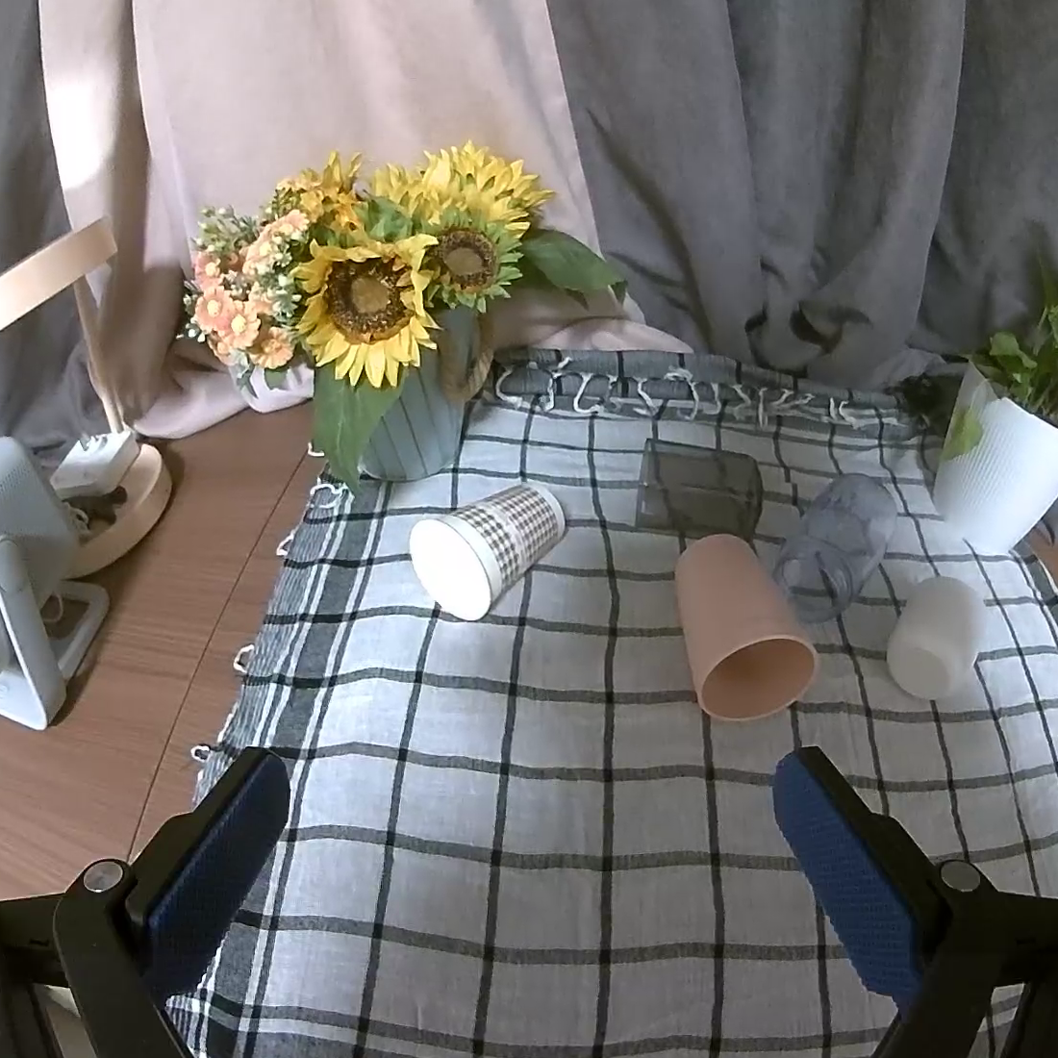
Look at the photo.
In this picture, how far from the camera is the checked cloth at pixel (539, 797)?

The depth is 32.0 cm.

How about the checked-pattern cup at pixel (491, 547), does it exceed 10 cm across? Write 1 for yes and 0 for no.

0

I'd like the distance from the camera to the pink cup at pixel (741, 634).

Roughly 30.6 cm.

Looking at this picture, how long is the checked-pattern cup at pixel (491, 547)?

Estimated 11.1 cm.

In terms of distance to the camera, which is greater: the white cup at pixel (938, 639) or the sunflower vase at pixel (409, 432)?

Looks like the sunflower vase.

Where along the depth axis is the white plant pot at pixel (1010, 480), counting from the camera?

Approximately 38.2 cm.

